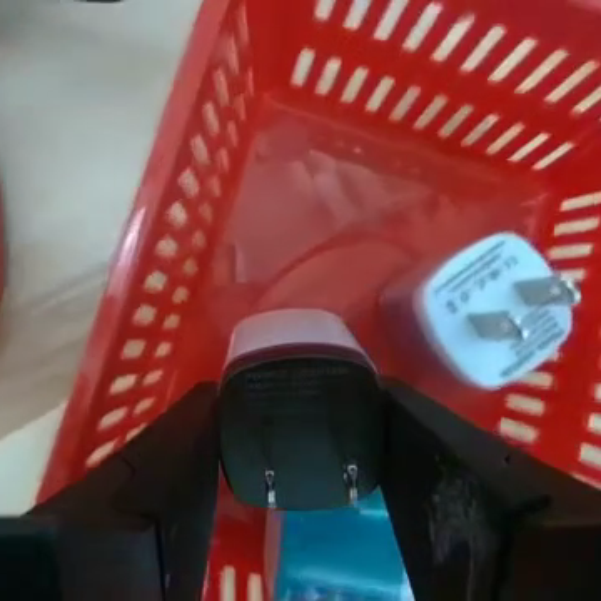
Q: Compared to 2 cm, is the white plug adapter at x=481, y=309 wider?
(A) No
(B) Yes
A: B
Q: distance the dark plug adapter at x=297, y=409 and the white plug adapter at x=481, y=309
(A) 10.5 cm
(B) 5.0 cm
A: B
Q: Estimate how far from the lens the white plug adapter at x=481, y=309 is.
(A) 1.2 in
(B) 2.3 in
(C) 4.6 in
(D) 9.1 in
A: C
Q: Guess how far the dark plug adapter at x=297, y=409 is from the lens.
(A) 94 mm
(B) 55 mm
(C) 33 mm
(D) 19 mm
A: A
